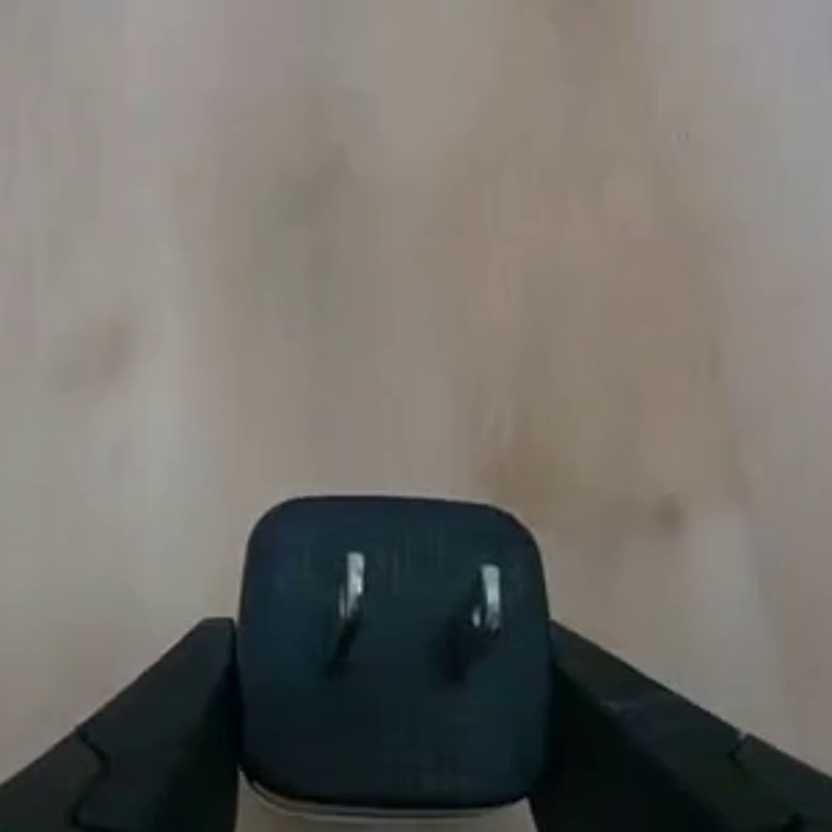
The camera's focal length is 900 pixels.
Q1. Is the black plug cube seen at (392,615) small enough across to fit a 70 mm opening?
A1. yes

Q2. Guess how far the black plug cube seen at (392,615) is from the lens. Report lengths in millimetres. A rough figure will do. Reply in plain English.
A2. Maybe 88 mm.

